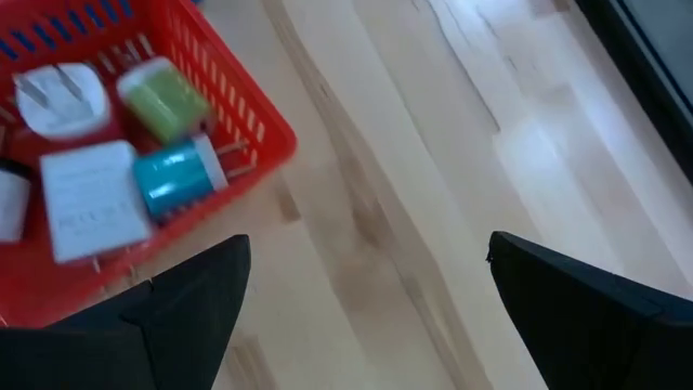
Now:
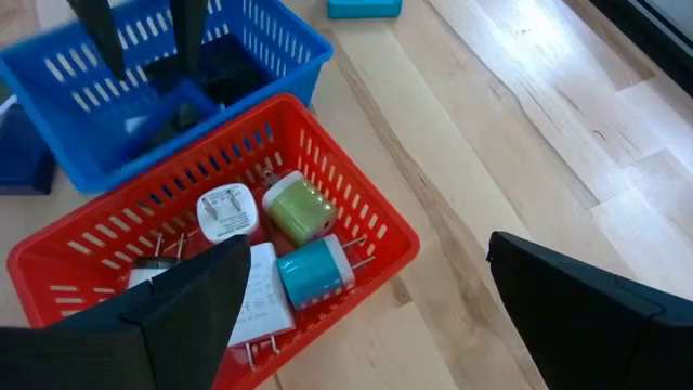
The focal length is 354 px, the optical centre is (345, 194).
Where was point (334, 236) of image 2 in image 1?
[206, 139]
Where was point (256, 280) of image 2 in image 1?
[105, 184]
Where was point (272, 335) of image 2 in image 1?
[125, 246]
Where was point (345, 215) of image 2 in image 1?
[226, 115]
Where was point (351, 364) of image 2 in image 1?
hidden
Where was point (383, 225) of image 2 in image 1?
[262, 126]
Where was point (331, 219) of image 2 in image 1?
[210, 120]
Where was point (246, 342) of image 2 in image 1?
[91, 254]
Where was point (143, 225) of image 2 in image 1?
out of view
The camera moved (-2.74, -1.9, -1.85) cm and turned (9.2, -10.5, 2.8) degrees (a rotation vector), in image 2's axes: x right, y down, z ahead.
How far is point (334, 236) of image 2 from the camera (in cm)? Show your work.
Same point in image 1: (206, 139)
Lens distortion: small
With the camera's turn undone = (206, 139) rotated by (-9.2, 10.5, -2.8) degrees = (277, 203)
Disparity in x = 277 - 334 = -57 px
Pixels from centre = 277 - 345 = -68 px
Depth = (focal length * move right - pixels from centre * move ahead) / disparity = (354 * (-2.74) - (-68) * (-1.85)) / (-57) = (-969.96 - 125.8) / (-57) = -1095.76 / (-57) = 19.2 cm
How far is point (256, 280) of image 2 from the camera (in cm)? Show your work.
Same point in image 1: (105, 184)
Lens distortion: small
With the camera's turn undone = (105, 184) rotated by (-9.2, 10.5, -2.8) degrees = (189, 249)
Disparity in x = 189 - 256 = -67 px
Pixels from centre = 189 - 345 = -156 px
Depth = (focal length * move right - pixels from centre * move ahead) / disparity = (354 * (-2.74) - (-156) * (-1.85)) / (-67) = (-969.96 - 288.6) / (-67) = -1258.56 / (-67) = 18.8 cm
